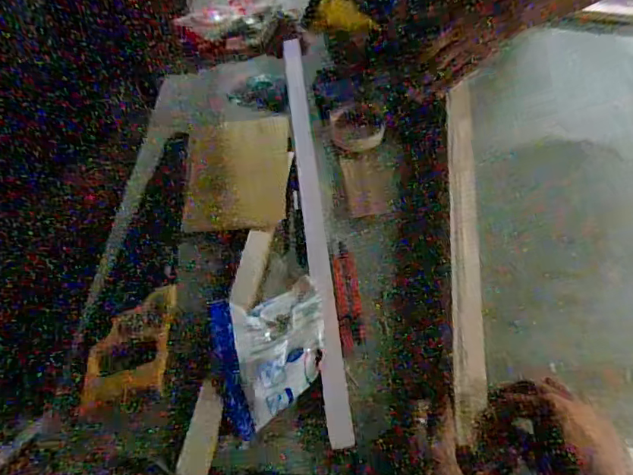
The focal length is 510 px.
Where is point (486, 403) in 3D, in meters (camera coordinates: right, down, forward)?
(0.177, 0.173, 0.530)

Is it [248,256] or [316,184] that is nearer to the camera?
[248,256]

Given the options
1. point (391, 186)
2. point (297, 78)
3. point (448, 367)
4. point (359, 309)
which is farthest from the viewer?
point (297, 78)

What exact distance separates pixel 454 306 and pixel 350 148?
0.936 ft

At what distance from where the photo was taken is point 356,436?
53.4 cm

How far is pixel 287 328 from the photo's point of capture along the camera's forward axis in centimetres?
57.9

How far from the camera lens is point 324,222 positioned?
68.0 cm

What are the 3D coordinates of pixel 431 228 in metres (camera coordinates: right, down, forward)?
(0.146, -0.011, 0.648)

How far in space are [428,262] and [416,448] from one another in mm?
216

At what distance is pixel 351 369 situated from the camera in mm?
575

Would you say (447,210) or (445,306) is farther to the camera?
(447,210)

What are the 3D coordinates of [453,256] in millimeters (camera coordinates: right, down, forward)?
(167, 23, 620)

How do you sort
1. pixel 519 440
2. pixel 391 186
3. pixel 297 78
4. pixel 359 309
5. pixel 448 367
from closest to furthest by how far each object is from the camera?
pixel 519 440 → pixel 448 367 → pixel 359 309 → pixel 391 186 → pixel 297 78

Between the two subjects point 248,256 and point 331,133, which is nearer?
point 248,256

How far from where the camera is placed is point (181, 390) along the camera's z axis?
22.15 inches

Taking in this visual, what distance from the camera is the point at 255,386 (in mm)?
552

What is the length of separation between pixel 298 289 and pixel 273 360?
0.095 m

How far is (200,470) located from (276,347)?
0.471ft

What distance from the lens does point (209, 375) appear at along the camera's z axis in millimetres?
586

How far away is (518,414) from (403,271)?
20.3 cm

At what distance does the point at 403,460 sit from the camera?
0.508 m

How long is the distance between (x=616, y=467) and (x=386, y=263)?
12.21 inches

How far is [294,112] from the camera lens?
2.564 feet
